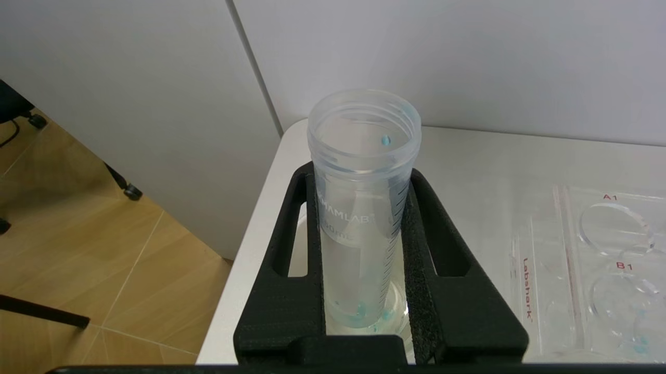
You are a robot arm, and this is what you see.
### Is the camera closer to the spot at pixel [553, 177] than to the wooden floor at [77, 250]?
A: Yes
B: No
A

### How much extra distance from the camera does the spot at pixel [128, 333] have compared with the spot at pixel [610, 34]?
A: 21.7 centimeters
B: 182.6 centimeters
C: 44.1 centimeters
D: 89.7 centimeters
D

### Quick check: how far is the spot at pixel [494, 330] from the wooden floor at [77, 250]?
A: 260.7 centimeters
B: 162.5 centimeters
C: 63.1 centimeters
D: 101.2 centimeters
B

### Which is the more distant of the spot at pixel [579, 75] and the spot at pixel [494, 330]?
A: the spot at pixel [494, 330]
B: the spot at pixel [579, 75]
B

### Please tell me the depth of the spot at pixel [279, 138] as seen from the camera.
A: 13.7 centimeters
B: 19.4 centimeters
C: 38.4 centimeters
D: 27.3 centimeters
C

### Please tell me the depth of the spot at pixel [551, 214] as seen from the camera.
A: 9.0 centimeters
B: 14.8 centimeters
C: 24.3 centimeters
C

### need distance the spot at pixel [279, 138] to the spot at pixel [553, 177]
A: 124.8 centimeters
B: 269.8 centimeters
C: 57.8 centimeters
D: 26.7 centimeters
D

